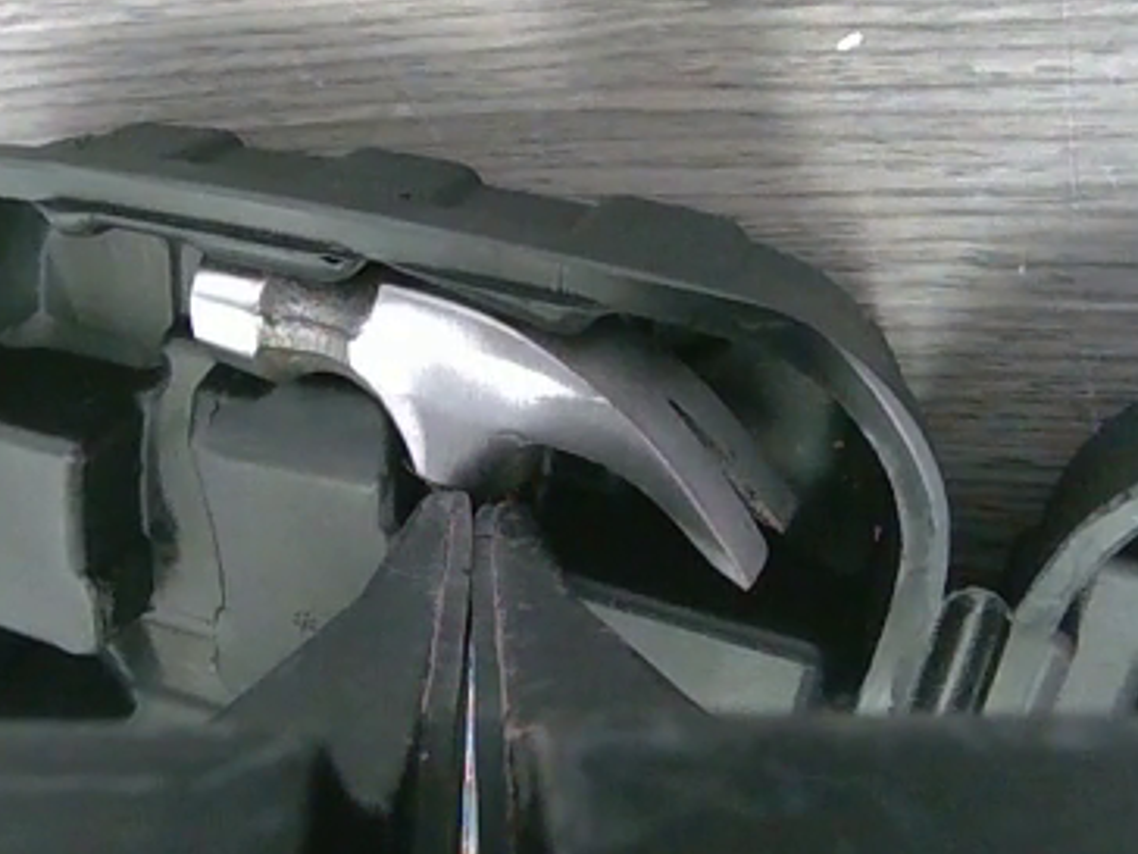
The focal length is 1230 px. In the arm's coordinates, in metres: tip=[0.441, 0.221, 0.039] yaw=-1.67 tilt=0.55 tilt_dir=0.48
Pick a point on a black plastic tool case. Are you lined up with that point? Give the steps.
Black plastic tool case: at (107, 520)
Spot straight below the gripper: (538, 424)
Gap right in the picture: about -0.060 m
Gap up in the picture: about -0.015 m
Picture right, in the arm's axes = (cos(yaw), sin(yaw)) = (cos(-1.67), sin(-1.67)) = (-0.099, -0.995)
Picture up, in the arm's axes = (-sin(yaw), cos(yaw)) = (0.995, -0.099)
Move = gap right * picture right + gap up * picture up = -0.060 * (-0.099, -0.995) + (-0.015) * (0.995, -0.099) = (-0.009, 0.061) m
Target = tip + move = (0.441, 0.221) + (-0.009, 0.061) = (0.432, 0.282) m
Distance to move = sqrt((-0.009)^2 + 0.061^2) = 0.062 m
Lined up (within 0.02 m)? 0.062 >= 0.02, so no
